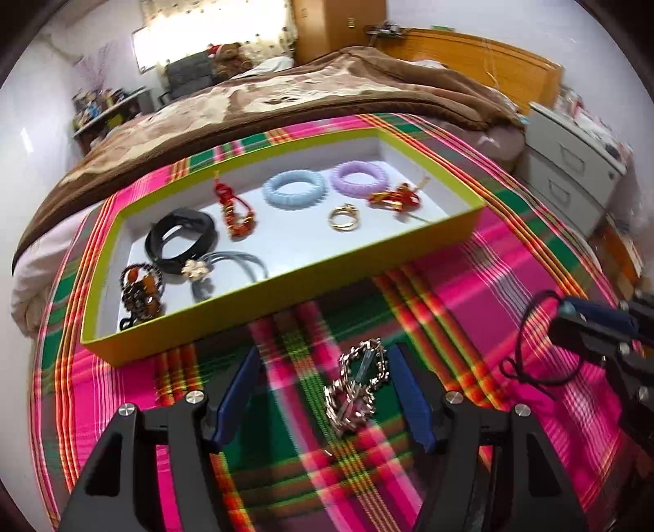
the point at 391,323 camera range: 13.1 centimetres
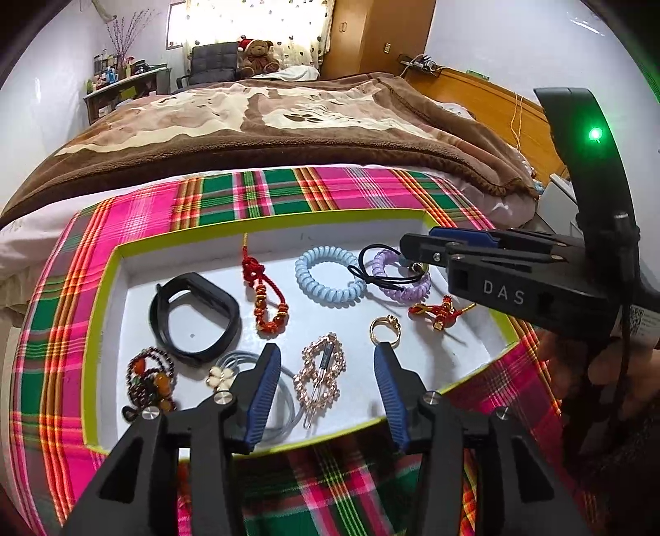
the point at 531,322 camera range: 7.3 centimetres
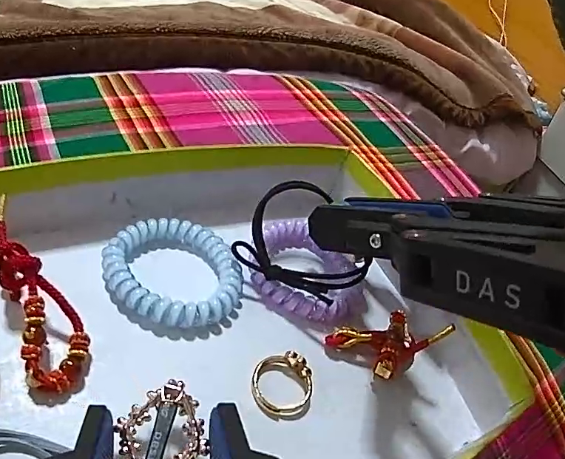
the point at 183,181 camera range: 19.0 centimetres
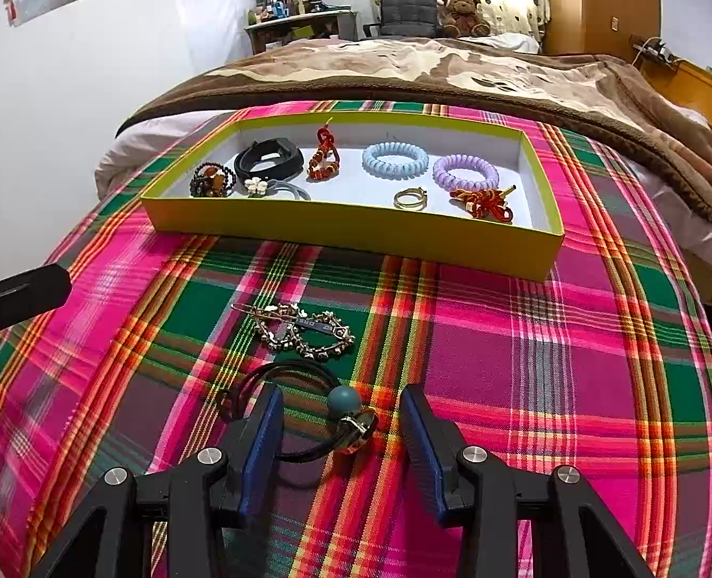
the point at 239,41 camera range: 173.0 centimetres
